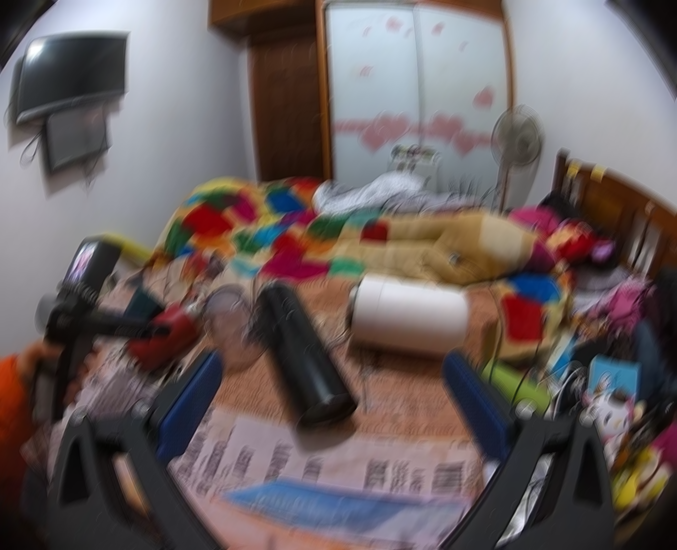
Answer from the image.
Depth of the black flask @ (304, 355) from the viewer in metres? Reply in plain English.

From the viewpoint of this photo, the black flask @ (304, 355) is 0.251 metres away.

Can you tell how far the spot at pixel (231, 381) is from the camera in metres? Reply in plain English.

Seen from the camera, the spot at pixel (231, 381) lies at a depth of 0.292 metres.

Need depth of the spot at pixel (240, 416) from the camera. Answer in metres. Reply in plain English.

From where the picture was taken, the spot at pixel (240, 416) is about 0.254 metres away.

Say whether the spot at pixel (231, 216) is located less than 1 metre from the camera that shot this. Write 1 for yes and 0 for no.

1

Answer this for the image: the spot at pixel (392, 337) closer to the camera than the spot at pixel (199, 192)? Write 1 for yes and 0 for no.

1

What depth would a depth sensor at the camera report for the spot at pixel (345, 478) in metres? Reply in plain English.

The spot at pixel (345, 478) appears at a camera distance of 0.195 metres.

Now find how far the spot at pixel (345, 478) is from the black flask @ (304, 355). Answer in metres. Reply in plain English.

Straight-line distance, the black flask @ (304, 355) to the spot at pixel (345, 478): 0.132 metres.

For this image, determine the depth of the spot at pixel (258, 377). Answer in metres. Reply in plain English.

The camera sees the spot at pixel (258, 377) at a depth of 0.299 metres.

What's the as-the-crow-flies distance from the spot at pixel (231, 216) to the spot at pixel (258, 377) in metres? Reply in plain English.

From the spot at pixel (231, 216) to the spot at pixel (258, 377) it is 0.666 metres.

